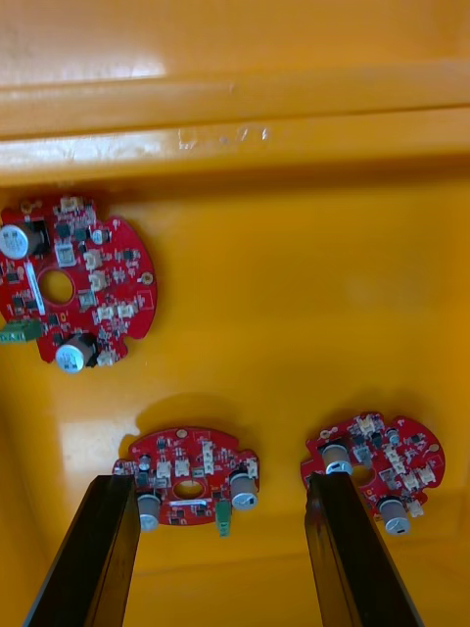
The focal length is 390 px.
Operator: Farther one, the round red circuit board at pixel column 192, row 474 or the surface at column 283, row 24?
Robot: The round red circuit board at pixel column 192, row 474
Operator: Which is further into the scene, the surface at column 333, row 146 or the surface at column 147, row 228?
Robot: The surface at column 147, row 228
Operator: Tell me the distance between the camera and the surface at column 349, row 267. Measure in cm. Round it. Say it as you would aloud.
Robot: Twenty-two centimetres
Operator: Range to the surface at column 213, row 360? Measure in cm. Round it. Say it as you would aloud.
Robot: Twenty-three centimetres
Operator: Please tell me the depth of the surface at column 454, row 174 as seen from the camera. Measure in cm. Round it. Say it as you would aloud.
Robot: Twenty centimetres
